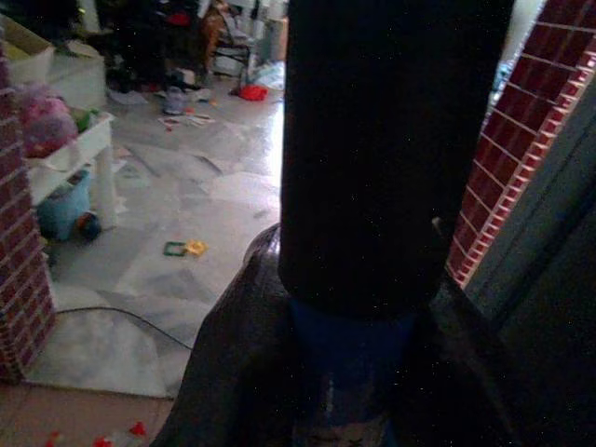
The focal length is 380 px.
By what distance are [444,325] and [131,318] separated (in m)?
1.12

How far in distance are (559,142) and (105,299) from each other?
111.8 centimetres

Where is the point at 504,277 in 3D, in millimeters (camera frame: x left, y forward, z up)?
(-389, 721, -113)

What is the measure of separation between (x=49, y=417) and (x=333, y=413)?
98.6 centimetres

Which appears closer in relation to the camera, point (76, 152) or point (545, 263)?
point (545, 263)

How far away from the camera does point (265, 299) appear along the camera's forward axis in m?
0.06

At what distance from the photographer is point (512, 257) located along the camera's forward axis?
2.283 ft

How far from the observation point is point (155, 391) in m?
0.89

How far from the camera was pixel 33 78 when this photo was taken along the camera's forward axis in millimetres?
999

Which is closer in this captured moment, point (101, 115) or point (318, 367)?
point (318, 367)

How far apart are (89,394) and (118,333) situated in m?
0.17

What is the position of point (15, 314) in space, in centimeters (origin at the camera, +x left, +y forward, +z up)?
(58.3, 77.9, -19.9)

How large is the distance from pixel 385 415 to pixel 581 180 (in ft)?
2.23

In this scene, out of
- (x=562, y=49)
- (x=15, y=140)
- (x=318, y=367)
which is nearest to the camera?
(x=318, y=367)

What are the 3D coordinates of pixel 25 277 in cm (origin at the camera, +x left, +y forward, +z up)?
(57.3, 79.3, -12.6)

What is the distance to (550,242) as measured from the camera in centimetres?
65.8

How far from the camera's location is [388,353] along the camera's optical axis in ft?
0.20

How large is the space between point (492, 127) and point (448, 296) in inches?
29.59

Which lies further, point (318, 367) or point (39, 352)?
point (39, 352)

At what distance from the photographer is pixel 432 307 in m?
0.07

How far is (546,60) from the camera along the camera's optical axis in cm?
60.4

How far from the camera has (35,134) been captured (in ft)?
2.85

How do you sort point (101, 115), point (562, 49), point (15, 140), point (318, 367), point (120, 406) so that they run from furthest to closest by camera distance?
point (101, 115) → point (120, 406) → point (15, 140) → point (562, 49) → point (318, 367)
